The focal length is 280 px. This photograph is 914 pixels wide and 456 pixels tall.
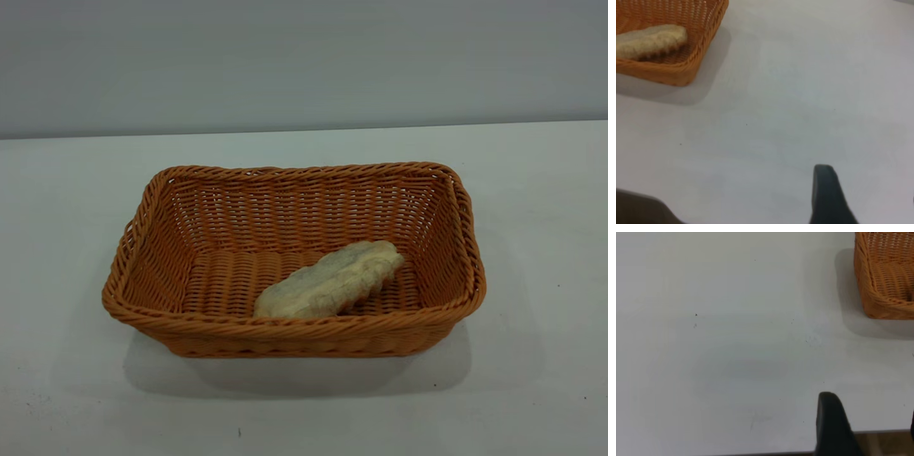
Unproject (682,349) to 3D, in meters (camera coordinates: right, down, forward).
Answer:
(-0.139, 0.004, 0.467)

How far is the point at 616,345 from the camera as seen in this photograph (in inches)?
18.30

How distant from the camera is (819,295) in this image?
1.751ft

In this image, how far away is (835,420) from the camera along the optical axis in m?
0.099

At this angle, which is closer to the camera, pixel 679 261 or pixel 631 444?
pixel 631 444

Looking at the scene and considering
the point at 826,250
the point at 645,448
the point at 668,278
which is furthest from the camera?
the point at 826,250

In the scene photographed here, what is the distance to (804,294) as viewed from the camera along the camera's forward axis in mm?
532

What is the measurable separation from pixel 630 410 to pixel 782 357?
0.795 feet

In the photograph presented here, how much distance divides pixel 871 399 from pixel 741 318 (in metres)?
0.251

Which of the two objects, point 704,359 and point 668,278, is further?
point 668,278

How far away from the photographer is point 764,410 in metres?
0.429

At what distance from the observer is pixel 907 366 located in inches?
18.76

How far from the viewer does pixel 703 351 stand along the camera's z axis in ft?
1.535

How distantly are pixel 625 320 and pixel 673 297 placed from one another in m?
0.087

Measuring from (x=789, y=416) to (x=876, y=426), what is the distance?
13.0 cm

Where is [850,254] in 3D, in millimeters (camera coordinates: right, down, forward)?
(168, -188, 584)

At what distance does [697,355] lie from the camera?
464 mm

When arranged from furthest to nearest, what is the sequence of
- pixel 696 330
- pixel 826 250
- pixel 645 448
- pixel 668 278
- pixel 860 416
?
pixel 826 250, pixel 668 278, pixel 696 330, pixel 860 416, pixel 645 448

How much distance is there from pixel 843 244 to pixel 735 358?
1.112 feet

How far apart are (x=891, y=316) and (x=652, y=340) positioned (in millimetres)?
398

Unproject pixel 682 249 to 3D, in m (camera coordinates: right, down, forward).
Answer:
(-0.169, -0.192, 0.564)

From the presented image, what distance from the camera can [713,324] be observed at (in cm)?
49.2

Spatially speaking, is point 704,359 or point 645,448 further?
point 704,359
